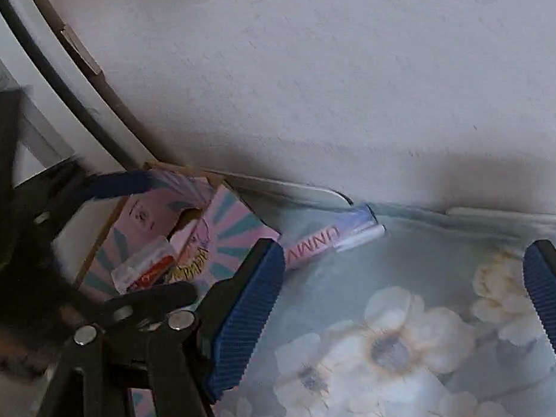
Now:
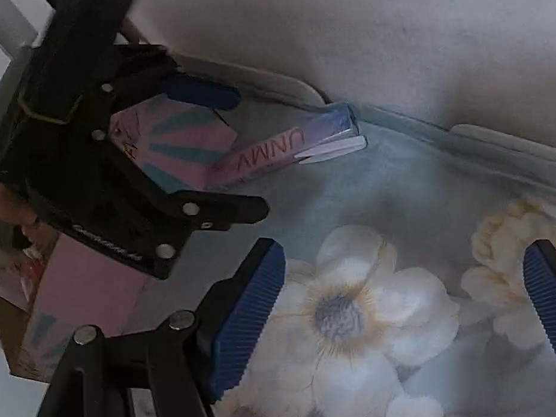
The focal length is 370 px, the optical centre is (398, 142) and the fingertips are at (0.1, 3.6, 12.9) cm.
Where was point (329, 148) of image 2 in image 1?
[359, 237]
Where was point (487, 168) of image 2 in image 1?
[475, 233]
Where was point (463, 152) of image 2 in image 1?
[457, 226]
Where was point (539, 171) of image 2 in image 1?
[510, 229]
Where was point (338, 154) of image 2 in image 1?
[366, 241]
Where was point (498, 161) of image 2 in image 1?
[481, 227]
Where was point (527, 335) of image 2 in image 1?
[523, 336]
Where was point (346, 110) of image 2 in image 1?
[366, 208]
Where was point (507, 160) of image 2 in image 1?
[487, 226]
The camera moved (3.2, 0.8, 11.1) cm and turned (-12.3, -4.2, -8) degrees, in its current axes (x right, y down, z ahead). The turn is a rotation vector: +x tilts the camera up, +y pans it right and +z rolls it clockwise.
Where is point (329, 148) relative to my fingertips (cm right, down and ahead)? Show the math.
Same point in image 1: (359, 237)
Lens distortion: small
Without the rotation = (359, 237) rotated by (12.3, 4.2, 8) degrees = (380, 151)
Shift in x = 380 - 329 = 51 px
Pixels from centre = 380 - 398 = -18 px
Depth = (focal length × move right - pixels from centre × move ahead) / shift = (370 × 3.2 - (-18) × 11.1) / 51 = (1184 - (-199.8)) / 51 = 1383.8 / 51 = 27.1 cm
Right of the camera = (x - centre x) × depth / focal length = (329 - 398) × 27.1 / 370 = -5.1 cm
Down from the camera = (y - centre y) × depth / focal length = (148 - 142) × 27.1 / 370 = 0.4 cm
Offset = (right, down, depth) - fingertips = (-5.1, 0.4, 27.1) - (0.1, 3.6, 12.9) = (-5.2, -3.2, 14.2) cm
Between the fingers? no
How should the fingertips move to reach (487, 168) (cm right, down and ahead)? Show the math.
Same point in image 1: (475, 233)
Lens distortion: small
Without the rotation = (475, 233) rotated by (12.3, 4.2, 8) degrees = (493, 164)
Shift in x = 493 - 487 = 6 px, too small to triangulate
Depth by eye ≈ 24.3 cm
Right of the camera ≈ 6.0 cm
Down from the camera ≈ 1.7 cm
Offset = (right, down, depth) - fingertips = (6.0, 1.7, 24.3) - (0.1, 3.6, 12.9) = (5.9, -1.9, 11.4) cm
Between the fingers? no
